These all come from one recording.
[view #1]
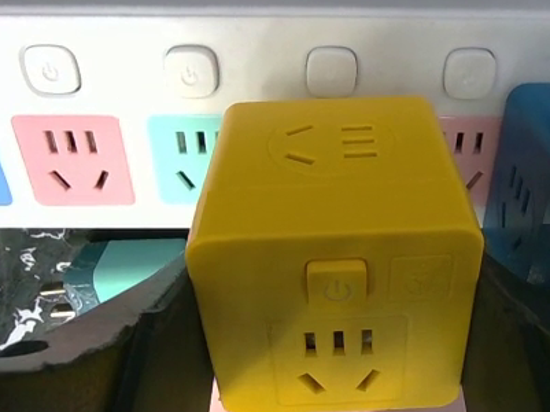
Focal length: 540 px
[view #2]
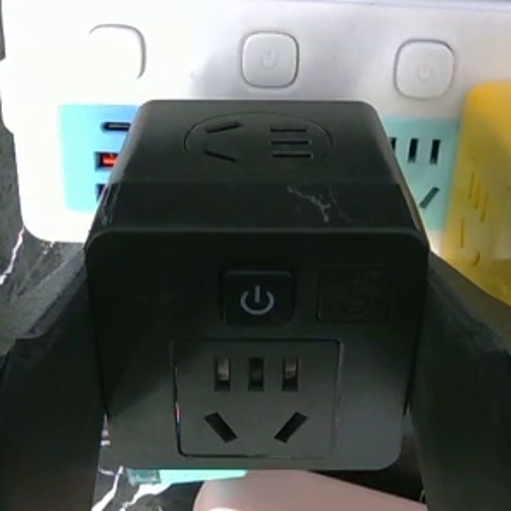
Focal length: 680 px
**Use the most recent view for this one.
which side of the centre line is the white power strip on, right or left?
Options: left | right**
left

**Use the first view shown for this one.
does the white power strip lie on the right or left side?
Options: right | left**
left

